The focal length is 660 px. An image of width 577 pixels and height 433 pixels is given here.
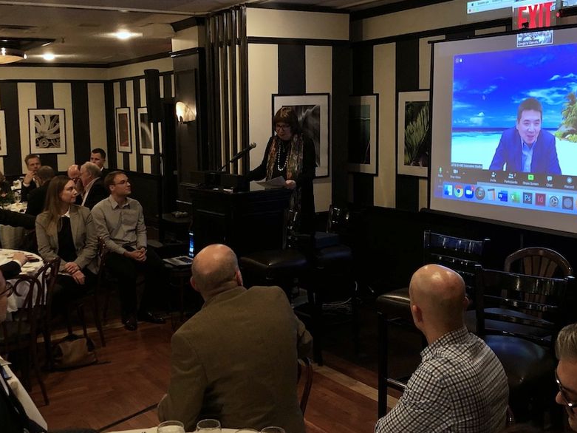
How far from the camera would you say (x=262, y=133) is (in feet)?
21.9

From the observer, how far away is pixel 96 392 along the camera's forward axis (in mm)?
4623

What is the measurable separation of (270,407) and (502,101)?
12.6ft

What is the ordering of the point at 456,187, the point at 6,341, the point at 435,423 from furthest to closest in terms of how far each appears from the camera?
the point at 456,187
the point at 6,341
the point at 435,423

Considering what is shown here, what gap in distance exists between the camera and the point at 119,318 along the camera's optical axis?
252 inches

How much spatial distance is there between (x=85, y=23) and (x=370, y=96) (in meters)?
3.39

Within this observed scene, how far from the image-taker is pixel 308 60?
676 centimetres

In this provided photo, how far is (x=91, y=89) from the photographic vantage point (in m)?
13.4

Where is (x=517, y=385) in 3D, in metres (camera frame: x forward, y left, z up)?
(3.24, -1.08, -0.80)

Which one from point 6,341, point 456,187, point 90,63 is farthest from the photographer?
point 90,63

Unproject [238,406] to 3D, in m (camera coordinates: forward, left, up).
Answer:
(2.34, 0.18, -0.67)

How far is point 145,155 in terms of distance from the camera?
12.1 m

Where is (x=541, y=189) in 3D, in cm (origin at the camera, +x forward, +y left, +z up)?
(521, -191, 21)

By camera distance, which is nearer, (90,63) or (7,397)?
(7,397)

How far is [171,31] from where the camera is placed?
326 inches

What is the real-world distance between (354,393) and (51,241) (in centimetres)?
288

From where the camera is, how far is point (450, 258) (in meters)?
4.58

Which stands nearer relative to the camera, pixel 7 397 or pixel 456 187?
pixel 7 397

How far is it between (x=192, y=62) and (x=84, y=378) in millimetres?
3872

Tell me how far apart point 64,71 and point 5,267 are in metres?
9.48

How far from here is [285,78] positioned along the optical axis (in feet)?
21.9

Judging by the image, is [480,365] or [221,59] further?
[221,59]

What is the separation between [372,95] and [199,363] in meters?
5.09
